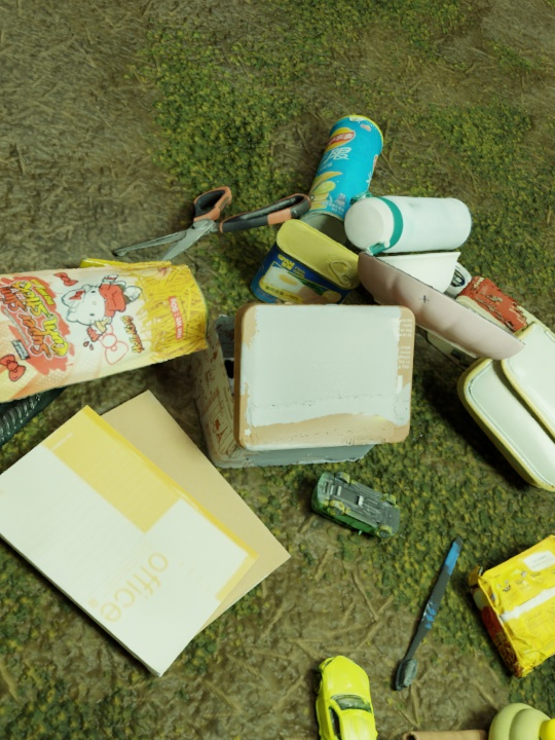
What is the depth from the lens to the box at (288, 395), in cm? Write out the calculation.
Edges: (193, 385), (412, 385)
Actual size across the view ≈ 20.5 cm
Apparent size = 412 - 193 = 219 px
Focal length ≈ 940 px
Distance from the camera = focal length * actual size / apparent size = 940 * 20.5 / 219 = 88.0 cm
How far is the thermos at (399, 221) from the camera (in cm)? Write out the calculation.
Edges: (343, 226), (471, 223)
Actual size across the view ≈ 15.2 cm
Apparent size = sqrt((471 - 343)^2 + (226 - 223)^2) = 128 px
Distance from the camera = focal length * actual size / apparent size = 940 * 15.2 / 128 = 111.6 cm
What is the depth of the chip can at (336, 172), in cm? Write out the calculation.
Edges: (364, 117), (324, 233)
Actual size across the view ≈ 15.1 cm
Apparent size = sqrt((364 - 324)^2 + (233 - 117)^2) = 123 px
Distance from the camera = focal length * actual size / apparent size = 940 * 15.1 / 123 = 115.4 cm
